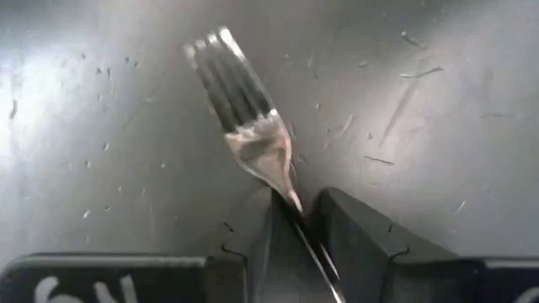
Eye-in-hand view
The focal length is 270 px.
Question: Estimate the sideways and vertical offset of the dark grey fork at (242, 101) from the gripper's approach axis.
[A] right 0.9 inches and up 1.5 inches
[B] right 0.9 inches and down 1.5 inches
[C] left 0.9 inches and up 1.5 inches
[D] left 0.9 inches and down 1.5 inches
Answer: C

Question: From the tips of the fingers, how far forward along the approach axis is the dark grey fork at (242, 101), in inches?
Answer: 0.3 inches

